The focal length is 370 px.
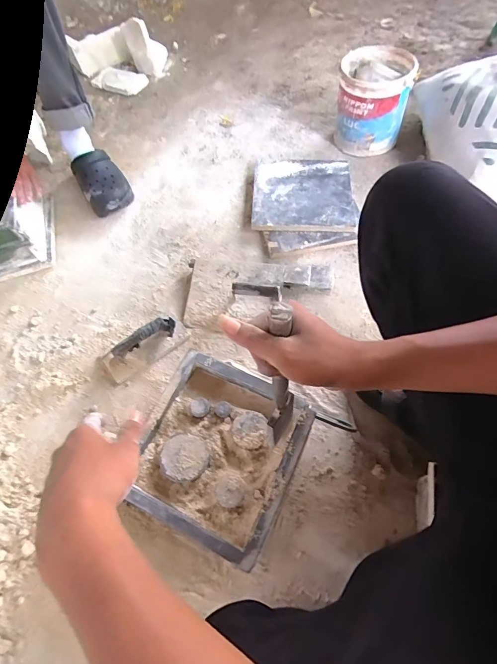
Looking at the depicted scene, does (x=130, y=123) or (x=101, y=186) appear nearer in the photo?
(x=101, y=186)

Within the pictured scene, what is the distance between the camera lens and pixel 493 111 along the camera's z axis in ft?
2.56

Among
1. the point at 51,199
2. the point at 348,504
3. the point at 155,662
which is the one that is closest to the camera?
the point at 155,662

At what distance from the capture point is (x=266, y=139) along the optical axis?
1.04 meters

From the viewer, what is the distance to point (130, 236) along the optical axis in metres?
0.90

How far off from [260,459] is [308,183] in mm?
687

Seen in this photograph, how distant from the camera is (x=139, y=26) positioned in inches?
43.52

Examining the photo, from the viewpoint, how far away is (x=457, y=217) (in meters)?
0.39

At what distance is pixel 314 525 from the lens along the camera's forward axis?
0.61m

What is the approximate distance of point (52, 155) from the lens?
1.06 m

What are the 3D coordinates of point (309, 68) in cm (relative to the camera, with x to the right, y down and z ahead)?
(19.8, -85.1, 118.6)

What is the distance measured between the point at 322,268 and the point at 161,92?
2.725ft

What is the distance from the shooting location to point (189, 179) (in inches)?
38.77

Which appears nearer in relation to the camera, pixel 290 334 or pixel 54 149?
pixel 290 334

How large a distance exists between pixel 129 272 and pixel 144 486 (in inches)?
19.68

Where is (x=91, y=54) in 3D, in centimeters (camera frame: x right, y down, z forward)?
(-52.1, -91.8, 121.5)

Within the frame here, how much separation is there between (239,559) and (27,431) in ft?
1.60

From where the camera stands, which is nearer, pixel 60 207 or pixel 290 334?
pixel 290 334

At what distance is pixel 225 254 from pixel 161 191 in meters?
0.27

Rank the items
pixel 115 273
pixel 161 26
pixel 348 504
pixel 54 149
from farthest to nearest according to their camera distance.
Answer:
pixel 161 26 > pixel 54 149 > pixel 115 273 > pixel 348 504

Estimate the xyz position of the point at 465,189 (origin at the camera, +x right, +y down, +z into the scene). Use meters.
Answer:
(0.232, -0.151, 0.391)

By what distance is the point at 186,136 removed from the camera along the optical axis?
3.503 feet

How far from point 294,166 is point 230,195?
186 millimetres
